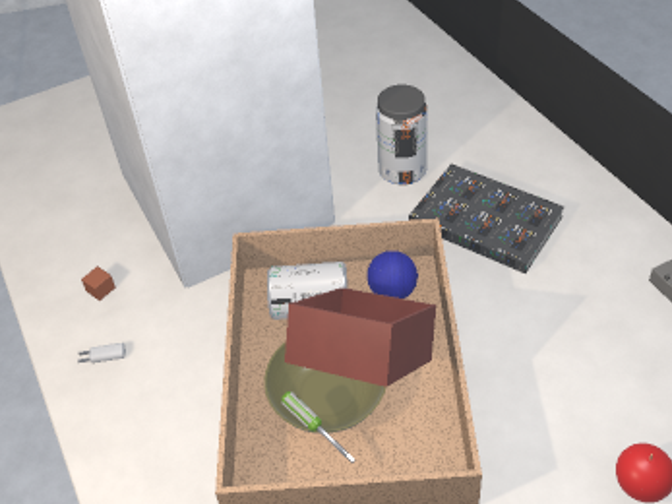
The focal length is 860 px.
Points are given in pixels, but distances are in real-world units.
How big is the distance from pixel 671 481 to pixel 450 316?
1.050 ft

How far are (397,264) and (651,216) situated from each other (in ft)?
1.401

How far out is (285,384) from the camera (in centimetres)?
115.6

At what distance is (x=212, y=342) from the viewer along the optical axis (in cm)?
122.9

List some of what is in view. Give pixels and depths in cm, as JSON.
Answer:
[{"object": "bin", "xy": [361, 338], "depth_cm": 100.7}, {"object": "can", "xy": [301, 283], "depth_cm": 119.2}, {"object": "ball", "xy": [392, 274], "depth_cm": 120.0}]

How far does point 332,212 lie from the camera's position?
134.6 centimetres

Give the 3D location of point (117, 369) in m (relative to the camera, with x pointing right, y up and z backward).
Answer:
(-0.301, -0.160, -1.210)

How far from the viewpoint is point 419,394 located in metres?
1.146

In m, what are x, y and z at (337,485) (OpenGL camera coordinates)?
(0.003, -0.260, -0.993)

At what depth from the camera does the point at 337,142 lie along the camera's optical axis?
149.5 centimetres

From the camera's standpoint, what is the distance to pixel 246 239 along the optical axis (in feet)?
4.144

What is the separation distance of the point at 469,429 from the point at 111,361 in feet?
1.670

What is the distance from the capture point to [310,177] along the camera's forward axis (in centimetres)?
127.2

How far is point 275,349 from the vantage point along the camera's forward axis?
3.967 ft
